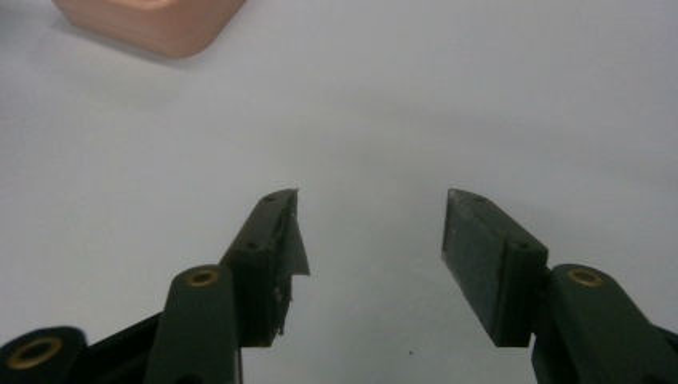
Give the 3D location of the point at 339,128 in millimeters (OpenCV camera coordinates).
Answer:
(1, -33, 183)

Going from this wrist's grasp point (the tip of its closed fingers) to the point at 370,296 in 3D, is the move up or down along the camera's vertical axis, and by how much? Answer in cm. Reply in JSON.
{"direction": "down", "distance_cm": 3.8}

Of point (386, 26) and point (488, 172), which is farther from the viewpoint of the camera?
point (386, 26)

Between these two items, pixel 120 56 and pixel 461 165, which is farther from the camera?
pixel 120 56

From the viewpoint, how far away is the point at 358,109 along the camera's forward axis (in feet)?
0.61

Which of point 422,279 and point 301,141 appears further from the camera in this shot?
point 301,141

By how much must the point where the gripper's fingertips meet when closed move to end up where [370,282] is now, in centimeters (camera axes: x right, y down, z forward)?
(0.5, 3.3, 3.9)

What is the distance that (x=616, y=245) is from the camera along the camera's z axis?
0.486ft

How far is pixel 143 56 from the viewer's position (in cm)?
21.8

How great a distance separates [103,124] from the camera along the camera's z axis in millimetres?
199

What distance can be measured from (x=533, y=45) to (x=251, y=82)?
161mm

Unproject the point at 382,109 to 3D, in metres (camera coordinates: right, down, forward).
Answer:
(0.024, -0.044, 0.186)

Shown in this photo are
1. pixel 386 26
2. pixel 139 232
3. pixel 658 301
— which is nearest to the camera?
pixel 658 301

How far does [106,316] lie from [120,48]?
167mm

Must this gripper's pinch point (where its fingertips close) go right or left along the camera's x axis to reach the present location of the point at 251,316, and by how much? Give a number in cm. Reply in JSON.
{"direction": "left", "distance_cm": 2.7}

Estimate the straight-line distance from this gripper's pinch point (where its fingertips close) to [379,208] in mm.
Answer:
53

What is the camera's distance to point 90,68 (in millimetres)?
218

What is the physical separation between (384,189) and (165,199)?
4.36 inches

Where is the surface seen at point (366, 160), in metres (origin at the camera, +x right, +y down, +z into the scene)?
(0.014, -0.015, 0.175)

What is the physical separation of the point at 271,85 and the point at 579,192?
0.17m

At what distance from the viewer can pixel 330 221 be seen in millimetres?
164

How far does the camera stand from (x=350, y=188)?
17.0 centimetres

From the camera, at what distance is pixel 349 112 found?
0.19m

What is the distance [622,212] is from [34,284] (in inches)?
10.80

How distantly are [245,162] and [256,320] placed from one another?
0.387 ft

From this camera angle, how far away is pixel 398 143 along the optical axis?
0.18 meters

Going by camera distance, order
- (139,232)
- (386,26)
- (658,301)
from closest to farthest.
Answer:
1. (658,301)
2. (139,232)
3. (386,26)
